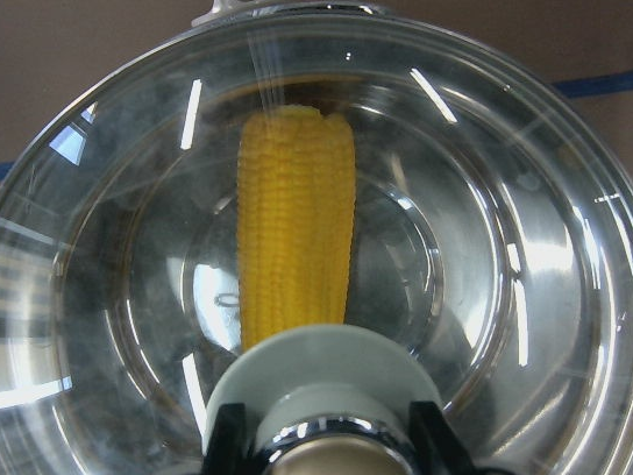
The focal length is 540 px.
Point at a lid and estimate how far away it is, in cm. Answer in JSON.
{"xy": [502, 247], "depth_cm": 25.5}
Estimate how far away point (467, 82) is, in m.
0.185
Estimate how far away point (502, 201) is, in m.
0.239
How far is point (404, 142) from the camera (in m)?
0.245
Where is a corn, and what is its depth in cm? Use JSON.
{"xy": [296, 163], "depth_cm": 21.4}
